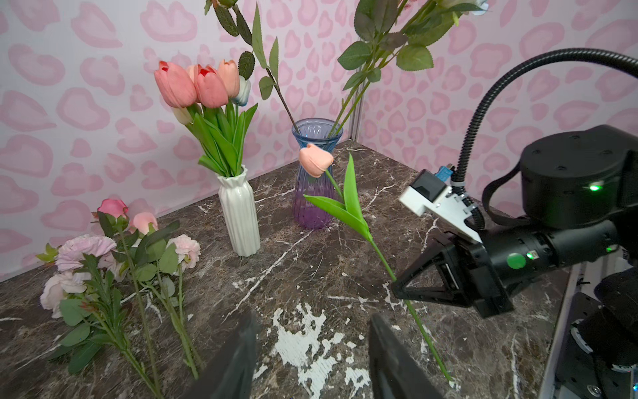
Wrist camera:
Putting the white vase and the ruffled pink flower at (96,245) in a lunchbox without changing their sideways order in the image, on which side does the white vase end up: right or left? Format: JSON
Answer: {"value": "right"}
A speaker who always confuses left and right asks for 'the left one' of the white vase and the ruffled pink flower at (96,245) in this picture. Which do they actually want, the white vase or the ruffled pink flower at (96,245)? Format: JSON
Answer: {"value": "the white vase"}
